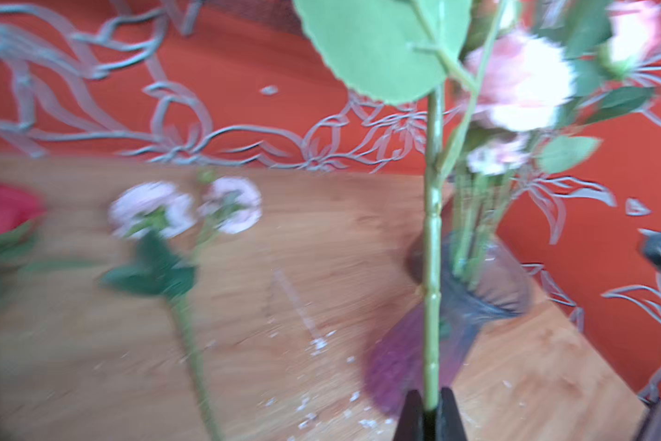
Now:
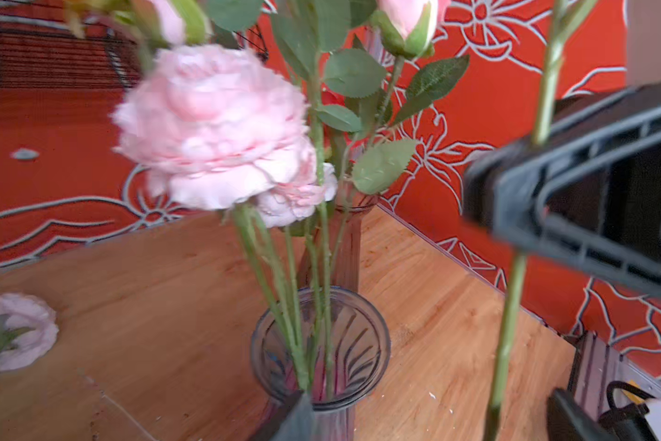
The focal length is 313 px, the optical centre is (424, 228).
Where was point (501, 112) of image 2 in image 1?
[624, 159]
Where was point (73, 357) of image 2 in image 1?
[261, 239]
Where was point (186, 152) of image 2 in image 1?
[515, 90]
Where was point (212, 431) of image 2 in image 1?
[341, 330]
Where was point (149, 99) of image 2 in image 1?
[505, 55]
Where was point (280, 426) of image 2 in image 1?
on the gripper
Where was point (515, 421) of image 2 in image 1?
[579, 440]
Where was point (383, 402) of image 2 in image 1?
[465, 369]
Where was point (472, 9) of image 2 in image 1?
hidden
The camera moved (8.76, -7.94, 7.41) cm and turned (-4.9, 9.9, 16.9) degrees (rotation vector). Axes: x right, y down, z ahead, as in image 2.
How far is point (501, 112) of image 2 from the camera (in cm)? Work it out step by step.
Match in image 1: (624, 159)
Lens distortion: small, but non-square pixels can throw off triangulation
Estimated depth: about 66.0 cm
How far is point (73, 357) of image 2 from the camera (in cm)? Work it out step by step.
Match in image 1: (261, 239)
Lens distortion: small, but non-square pixels can throw off triangulation
Estimated depth: about 36.2 cm
